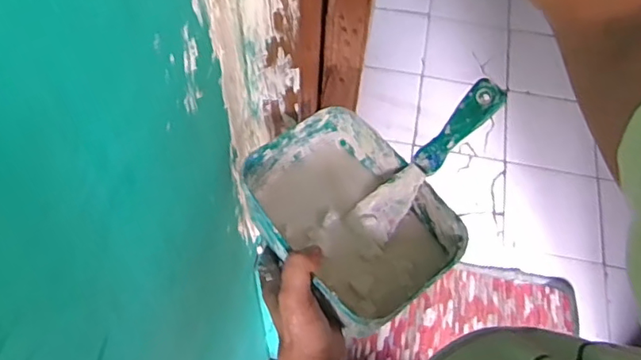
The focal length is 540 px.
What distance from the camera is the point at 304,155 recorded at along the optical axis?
56.5 centimetres

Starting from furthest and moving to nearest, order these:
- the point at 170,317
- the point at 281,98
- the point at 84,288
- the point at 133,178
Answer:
the point at 281,98, the point at 170,317, the point at 133,178, the point at 84,288

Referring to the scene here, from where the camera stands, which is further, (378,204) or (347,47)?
(347,47)

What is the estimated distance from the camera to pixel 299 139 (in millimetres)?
534

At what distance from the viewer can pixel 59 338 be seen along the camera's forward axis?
0.248 meters

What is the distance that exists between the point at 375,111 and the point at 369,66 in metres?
0.216

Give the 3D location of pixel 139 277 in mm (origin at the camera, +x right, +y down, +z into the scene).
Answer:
(-116, 62, 345)

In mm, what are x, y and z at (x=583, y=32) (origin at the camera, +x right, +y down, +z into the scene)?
(122, -68, 249)

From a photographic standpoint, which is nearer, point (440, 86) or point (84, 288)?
point (84, 288)

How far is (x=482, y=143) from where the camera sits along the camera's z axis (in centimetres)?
184.3

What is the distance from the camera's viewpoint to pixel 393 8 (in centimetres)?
197.4

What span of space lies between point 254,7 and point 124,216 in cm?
21.7

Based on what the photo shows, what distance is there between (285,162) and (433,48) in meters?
1.570

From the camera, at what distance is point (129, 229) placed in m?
0.312

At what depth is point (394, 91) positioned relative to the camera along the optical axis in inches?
79.22

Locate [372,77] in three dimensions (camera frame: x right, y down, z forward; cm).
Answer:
(19.7, -39.0, 203.8)

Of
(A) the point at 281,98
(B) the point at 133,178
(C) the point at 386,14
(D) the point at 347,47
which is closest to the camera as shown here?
(B) the point at 133,178

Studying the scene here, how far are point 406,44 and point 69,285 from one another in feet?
6.214

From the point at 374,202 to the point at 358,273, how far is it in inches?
2.76

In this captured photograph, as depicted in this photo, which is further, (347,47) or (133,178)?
(347,47)

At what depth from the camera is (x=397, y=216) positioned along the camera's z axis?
511 mm

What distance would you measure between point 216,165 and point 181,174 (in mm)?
102

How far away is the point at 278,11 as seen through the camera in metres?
0.434
